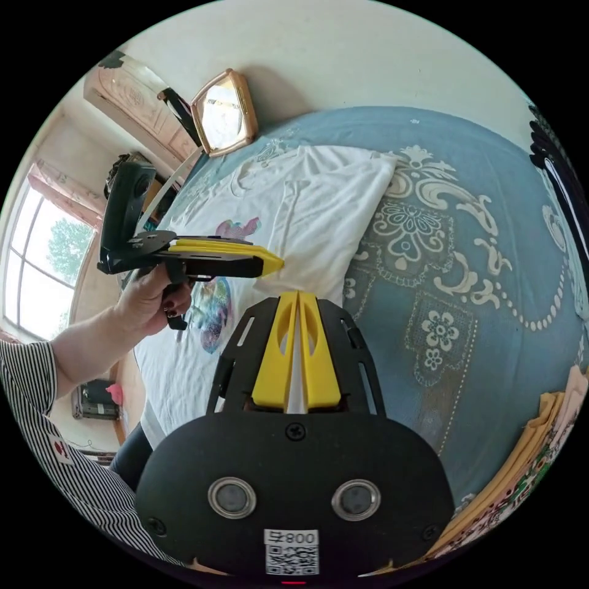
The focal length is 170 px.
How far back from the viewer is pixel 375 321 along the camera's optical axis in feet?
0.574

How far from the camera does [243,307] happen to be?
0.258 m

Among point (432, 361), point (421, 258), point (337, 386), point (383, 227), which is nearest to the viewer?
point (337, 386)

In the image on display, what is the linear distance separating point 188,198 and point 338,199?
2.506ft

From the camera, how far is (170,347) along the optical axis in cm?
31.6

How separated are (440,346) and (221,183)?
2.228 ft

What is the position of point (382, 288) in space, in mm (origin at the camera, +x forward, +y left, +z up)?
(182, -97, 13)

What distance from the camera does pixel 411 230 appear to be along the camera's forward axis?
0.598ft

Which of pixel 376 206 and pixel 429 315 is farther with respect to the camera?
pixel 376 206

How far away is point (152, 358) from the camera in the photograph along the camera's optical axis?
0.342m

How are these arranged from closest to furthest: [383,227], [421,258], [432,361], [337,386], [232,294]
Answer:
1. [337,386]
2. [432,361]
3. [421,258]
4. [383,227]
5. [232,294]

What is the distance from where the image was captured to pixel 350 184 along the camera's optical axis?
9.42 inches

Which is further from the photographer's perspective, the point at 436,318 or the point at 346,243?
the point at 346,243

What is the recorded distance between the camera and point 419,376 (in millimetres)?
136

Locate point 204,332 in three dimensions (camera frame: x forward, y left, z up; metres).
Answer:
(0.280, 0.168, -0.059)

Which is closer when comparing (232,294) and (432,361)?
(432,361)

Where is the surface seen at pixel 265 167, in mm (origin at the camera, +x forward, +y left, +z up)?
(381, 86, 357)

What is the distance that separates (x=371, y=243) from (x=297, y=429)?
216 millimetres

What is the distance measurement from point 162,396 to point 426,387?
484 mm

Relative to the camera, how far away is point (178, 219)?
54.3 cm

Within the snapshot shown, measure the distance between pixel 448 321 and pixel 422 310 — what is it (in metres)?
0.033

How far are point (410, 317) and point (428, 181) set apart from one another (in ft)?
0.738

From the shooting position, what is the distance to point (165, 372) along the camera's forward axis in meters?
0.299
